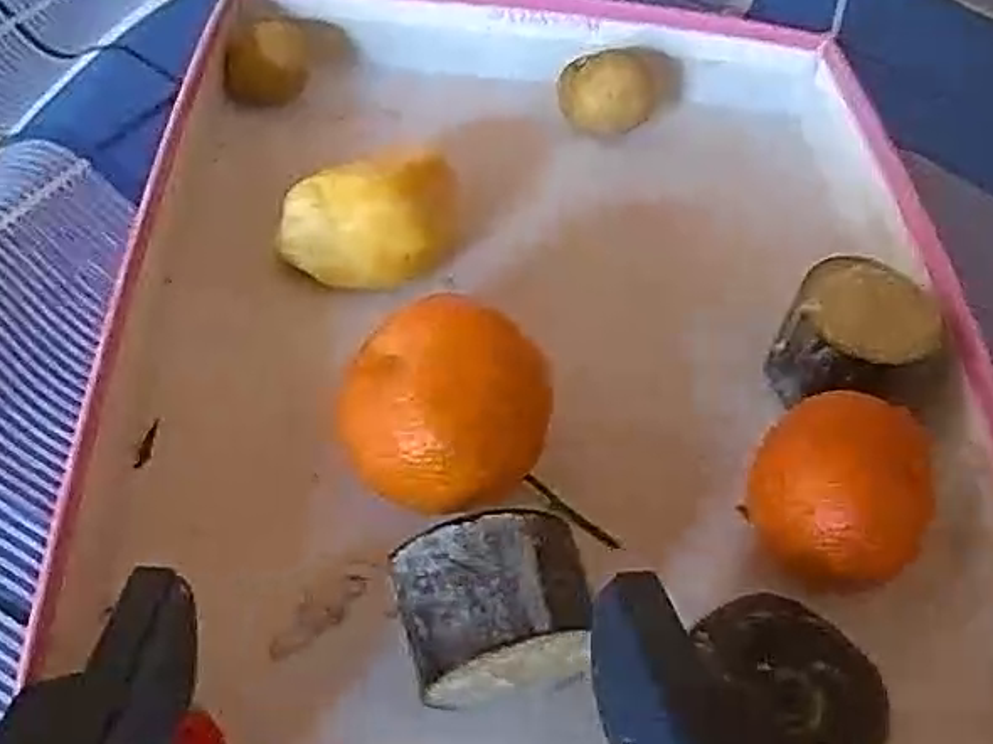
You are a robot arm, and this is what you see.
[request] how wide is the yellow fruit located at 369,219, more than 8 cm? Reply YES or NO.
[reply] NO.
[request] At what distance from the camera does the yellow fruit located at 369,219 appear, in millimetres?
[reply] 235 mm.
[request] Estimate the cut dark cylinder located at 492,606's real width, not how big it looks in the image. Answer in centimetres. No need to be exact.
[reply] 3 cm.
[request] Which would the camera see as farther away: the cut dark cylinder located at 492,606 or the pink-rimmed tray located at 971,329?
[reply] The pink-rimmed tray.
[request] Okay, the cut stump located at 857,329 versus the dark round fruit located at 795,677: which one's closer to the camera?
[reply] The dark round fruit.
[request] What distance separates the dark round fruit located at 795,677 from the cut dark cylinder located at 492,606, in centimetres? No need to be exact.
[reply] 5 cm.
